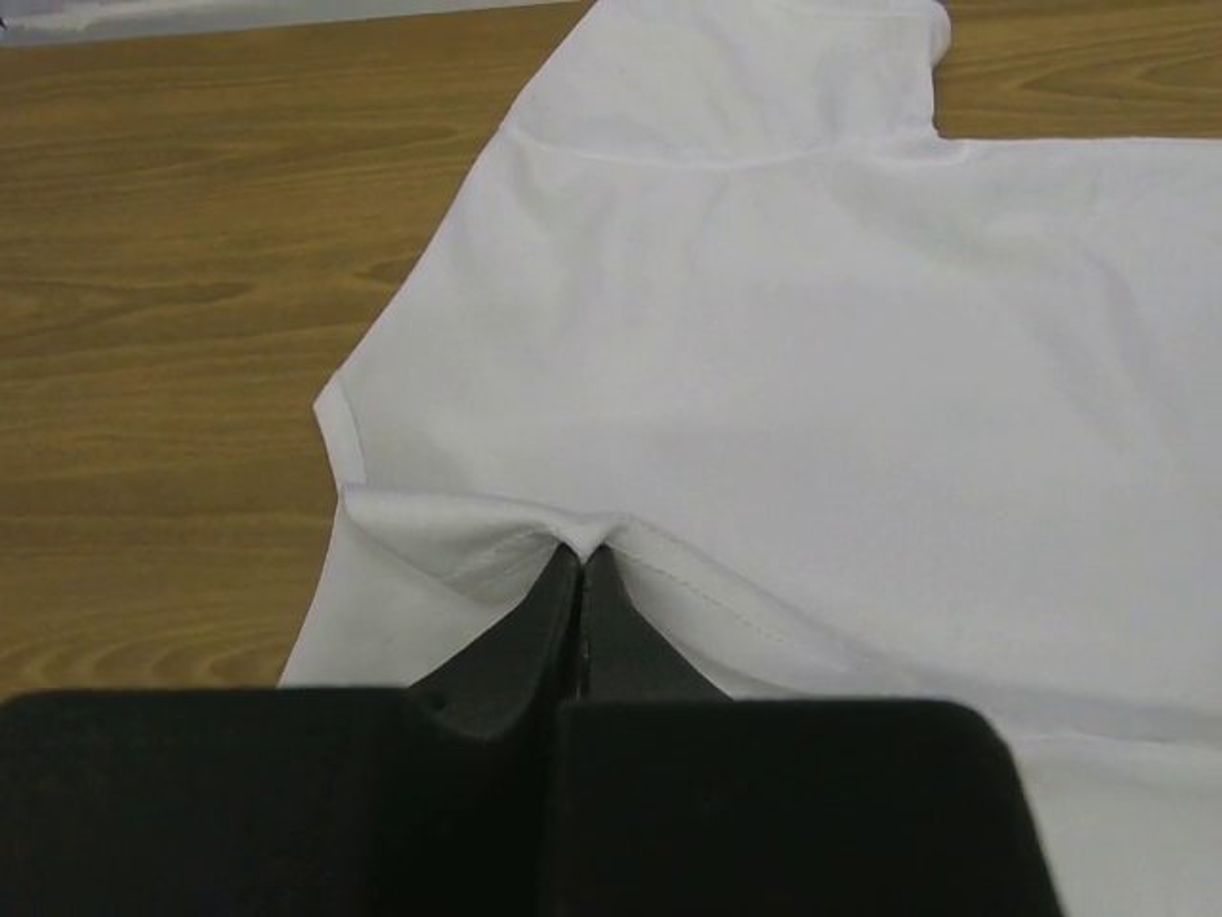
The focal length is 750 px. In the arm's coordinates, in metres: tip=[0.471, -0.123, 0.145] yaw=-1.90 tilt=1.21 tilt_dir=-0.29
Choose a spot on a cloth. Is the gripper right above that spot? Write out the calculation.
Cloth: pixel (871, 381)
Going straight down, the gripper lands at: (639, 634)
Error right in the picture: about 0.089 m
Error up in the picture: about 0.092 m
Picture right, in the arm's axes = (cos(yaw), sin(yaw)) = (cos(-1.90), sin(-1.90)) = (-0.323, -0.946)
Picture up, in the arm's axes = (-sin(yaw), cos(yaw)) = (0.946, -0.323)
Move = error right * picture right + error up * picture up = 0.089 * (-0.323, -0.946) + 0.092 * (0.946, -0.323) = (0.058, -0.114) m
Goal = tip + move = (0.471, -0.123) + (0.058, -0.114) = (0.529, -0.237) m
Length of the move = sqrt(0.058^2 + (-0.114)^2) = 0.128 m
Lined up (within 0.02 m)? 0.128 >= 0.02, so no
